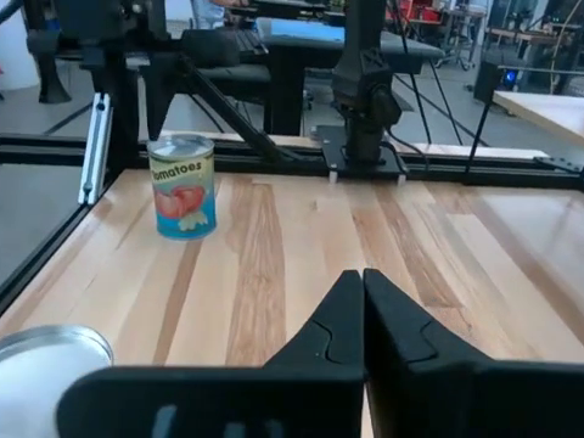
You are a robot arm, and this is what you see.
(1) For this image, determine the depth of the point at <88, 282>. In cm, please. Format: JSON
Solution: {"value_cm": 38.2}
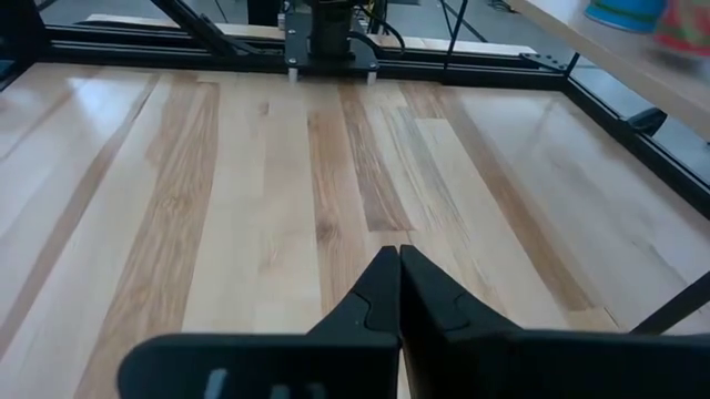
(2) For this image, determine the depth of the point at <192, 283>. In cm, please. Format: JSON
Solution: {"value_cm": 24.8}
